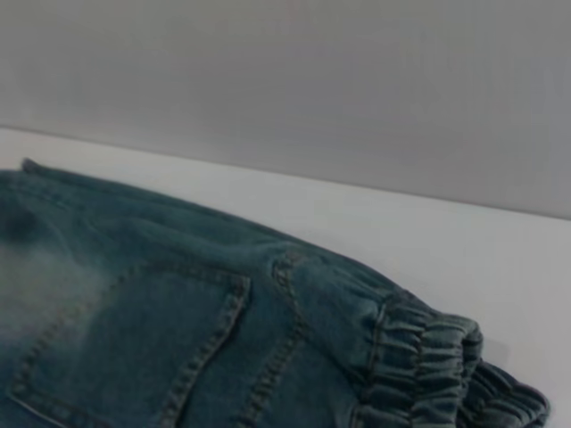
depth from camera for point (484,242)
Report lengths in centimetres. That's 37.0 cm.
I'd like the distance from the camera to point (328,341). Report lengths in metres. I'd say 0.316 m.
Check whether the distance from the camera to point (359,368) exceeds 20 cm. Yes.
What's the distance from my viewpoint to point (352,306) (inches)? I'd estimate 12.3 in.
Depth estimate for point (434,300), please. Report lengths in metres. 0.350 m or so.
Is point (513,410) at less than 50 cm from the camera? Yes.
